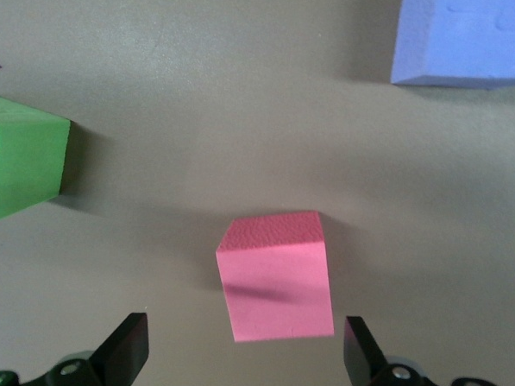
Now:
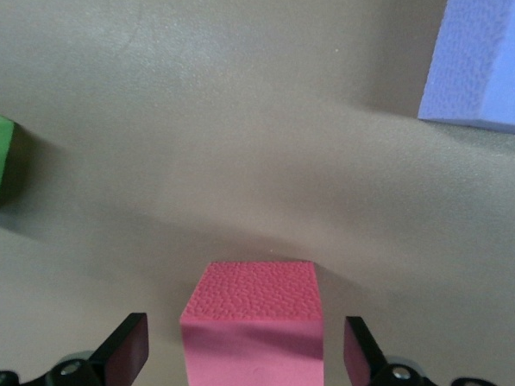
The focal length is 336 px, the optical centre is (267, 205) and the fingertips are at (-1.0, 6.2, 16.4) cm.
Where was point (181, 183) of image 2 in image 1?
[205, 156]
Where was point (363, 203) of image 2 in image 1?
[354, 157]
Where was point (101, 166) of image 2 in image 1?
[140, 148]
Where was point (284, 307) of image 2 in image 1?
[294, 238]
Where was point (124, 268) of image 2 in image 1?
[165, 231]
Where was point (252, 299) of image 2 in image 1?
[269, 236]
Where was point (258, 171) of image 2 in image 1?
[266, 140]
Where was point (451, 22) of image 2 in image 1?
[407, 2]
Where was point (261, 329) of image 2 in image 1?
[277, 253]
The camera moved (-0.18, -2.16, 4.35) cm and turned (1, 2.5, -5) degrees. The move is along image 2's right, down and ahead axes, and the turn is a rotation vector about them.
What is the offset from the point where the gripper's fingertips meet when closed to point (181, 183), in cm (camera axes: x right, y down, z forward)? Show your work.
In image 1: (205, 156)
Lens distortion: small
Corrected for the turn = (205, 156) rotated by (-1, -2.5, 5) degrees = (194, 156)
Shift in y = 156 - 183 = -27 px
Pixels from centre = 156 - 205 = -49 px
Depth = (focal length * move down - pixels from centre * move ahead) / shift = (336 * (-2.16) - (-49) * 4.35) / (-27) = (-725.76 - (-213.15)) / (-27) = -512.61 / (-27) = 19.0 cm
Right of the camera = (x - centre x) * depth / focal length = (181 - 267) * 19.0 / 336 = -4.9 cm
Down from the camera = (y - centre y) * depth / focal length = (183 - 205) * 19.0 / 336 = -1.2 cm
Offset = (right, down, depth) - fingertips = (-4.9, -1.2, 19.0) - (-1.0, 6.2, 16.4) = (-3.9, -7.4, 2.6) cm
If I closed now, would that point be between the fingertips? no
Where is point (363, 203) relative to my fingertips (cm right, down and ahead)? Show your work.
In image 1: (354, 157)
Lens distortion: small
Corrected for the turn = (354, 157) rotated by (-1, -2.5, 5) degrees = (342, 170)
Shift in y = 170 - 203 = -33 px
Pixels from centre = 170 - 205 = -35 px
Depth = (focal length * move down - pixels from centre * move ahead) / shift = (336 * (-2.16) - (-35) * 4.35) / (-33) = (-725.76 - (-152.25)) / (-33) = -573.51 / (-33) = 17.4 cm
Right of the camera = (x - centre x) * depth / focal length = (363 - 267) * 17.4 / 336 = 5.0 cm
Down from the camera = (y - centre y) * depth / focal length = (203 - 205) * 17.4 / 336 = -0.1 cm
Offset = (right, down, depth) - fingertips = (5.0, -0.1, 17.4) - (-1.0, 6.2, 16.4) = (6.0, -6.3, 1.0) cm
If I closed now, would that point be between the fingertips? no
